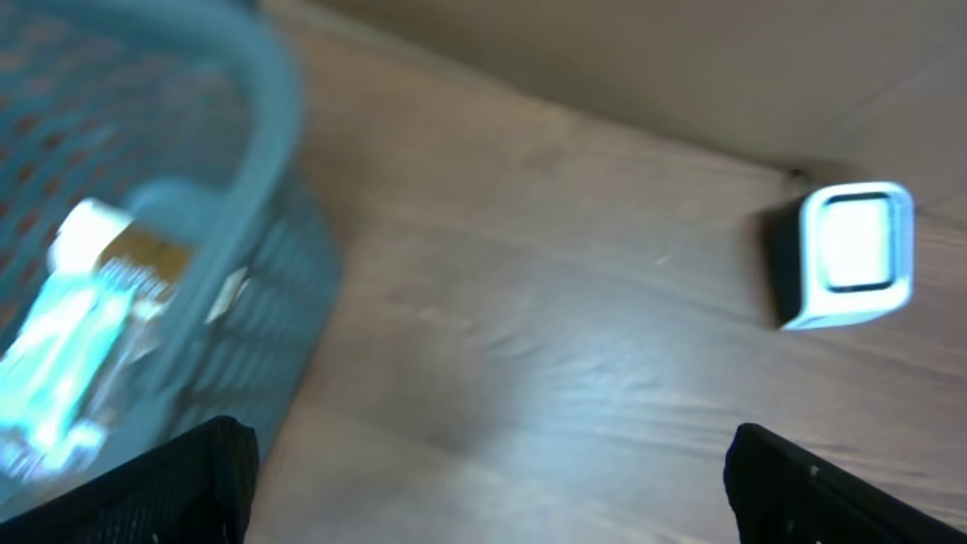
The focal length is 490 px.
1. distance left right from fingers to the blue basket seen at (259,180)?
left: 9.5cm
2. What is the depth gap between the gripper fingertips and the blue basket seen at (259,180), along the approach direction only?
13.2cm
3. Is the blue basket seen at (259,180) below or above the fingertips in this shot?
above
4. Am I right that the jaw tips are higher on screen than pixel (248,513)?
yes
